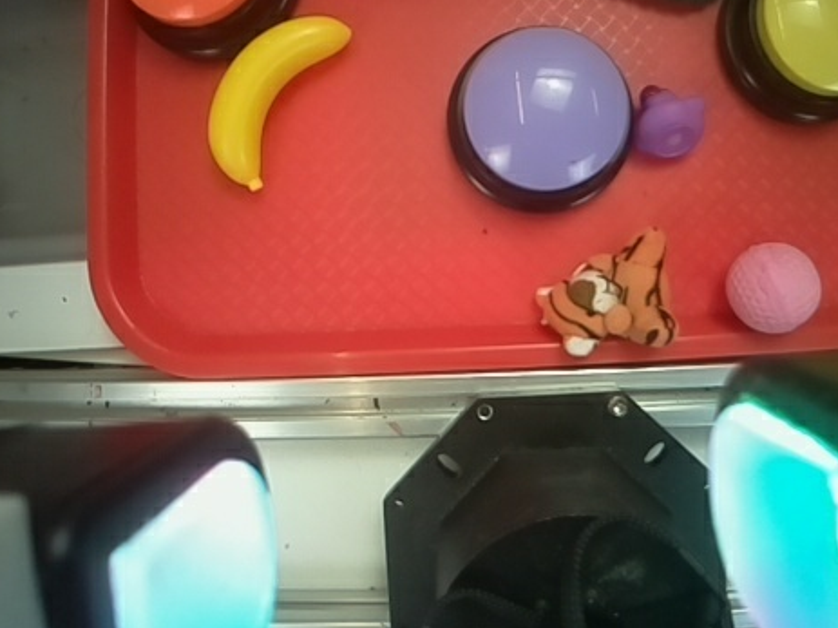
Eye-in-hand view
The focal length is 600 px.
### Which side of the lavender-blue button at (538, 113), right or left in the camera view, faces away from the yellow banana?
Right.

### In a 1x2 grid whose cells are indexed by decreasing x, which cell contains the yellow banana, column 0 or column 1?
Column 1.

### Suppose the tiger plush is pushed on its left side, camera view. Does it slide toward the pink yarn ball?
Yes.

### Rotating the picture 90 degrees counterclockwise, which would sit farther right, the pink yarn ball or the yellow banana?
The pink yarn ball.

### To centre the tiger plush in a zoomed-in view, which direction should the image itself be dragged, left or right?
Left.

### Suppose a pointer is wrongly resting on the lavender-blue button at (538, 113) instead of the pink yarn ball. To fix it, should it slide left or right in the picture?
Right.

